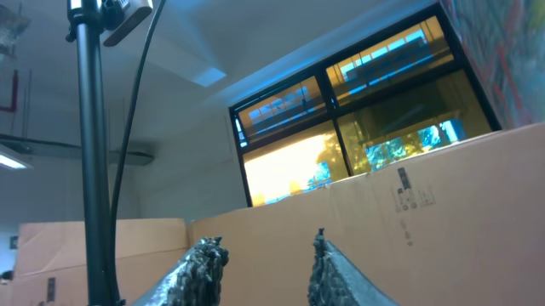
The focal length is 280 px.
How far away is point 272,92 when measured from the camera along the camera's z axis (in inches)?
136.11

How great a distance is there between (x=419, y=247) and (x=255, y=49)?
2.598 m

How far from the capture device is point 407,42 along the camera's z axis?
278.2 centimetres

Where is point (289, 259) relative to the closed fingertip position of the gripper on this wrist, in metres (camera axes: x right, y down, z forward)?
(0.069, 0.355, 0.899)

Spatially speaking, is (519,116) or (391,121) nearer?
(519,116)

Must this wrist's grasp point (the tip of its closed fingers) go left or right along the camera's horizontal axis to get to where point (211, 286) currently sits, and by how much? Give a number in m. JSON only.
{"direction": "left", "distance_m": 0.017}

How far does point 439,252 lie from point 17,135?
3945mm

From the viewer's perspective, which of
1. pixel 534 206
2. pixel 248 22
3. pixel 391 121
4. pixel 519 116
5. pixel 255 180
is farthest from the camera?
pixel 255 180

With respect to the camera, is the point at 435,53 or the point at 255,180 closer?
the point at 435,53

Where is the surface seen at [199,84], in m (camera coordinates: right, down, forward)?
(-0.796, -0.762, 3.128)

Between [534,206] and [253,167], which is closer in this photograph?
[534,206]

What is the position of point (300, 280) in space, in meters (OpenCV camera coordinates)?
(0.105, 0.449, 0.960)

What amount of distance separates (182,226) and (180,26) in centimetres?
202.3

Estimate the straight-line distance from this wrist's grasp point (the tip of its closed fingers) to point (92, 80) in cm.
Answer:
23.9

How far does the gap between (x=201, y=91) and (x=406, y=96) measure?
2.319 meters

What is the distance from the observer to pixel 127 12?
0.965ft

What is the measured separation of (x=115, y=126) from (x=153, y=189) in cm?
105.7

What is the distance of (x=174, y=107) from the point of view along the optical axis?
3626 millimetres

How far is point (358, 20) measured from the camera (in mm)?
2704

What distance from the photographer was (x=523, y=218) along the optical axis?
2.226 ft

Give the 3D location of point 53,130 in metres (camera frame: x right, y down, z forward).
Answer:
(-2.685, -0.263, 3.387)

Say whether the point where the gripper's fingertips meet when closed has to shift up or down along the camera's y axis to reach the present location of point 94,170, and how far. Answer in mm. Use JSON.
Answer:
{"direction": "up", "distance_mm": 20}

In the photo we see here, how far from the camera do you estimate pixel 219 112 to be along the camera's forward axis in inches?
146.14

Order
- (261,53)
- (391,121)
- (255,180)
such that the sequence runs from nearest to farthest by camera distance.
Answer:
(391,121) → (261,53) → (255,180)

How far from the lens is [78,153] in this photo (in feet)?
11.657

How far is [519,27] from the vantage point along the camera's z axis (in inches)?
53.08

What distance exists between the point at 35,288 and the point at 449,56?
323.9 cm
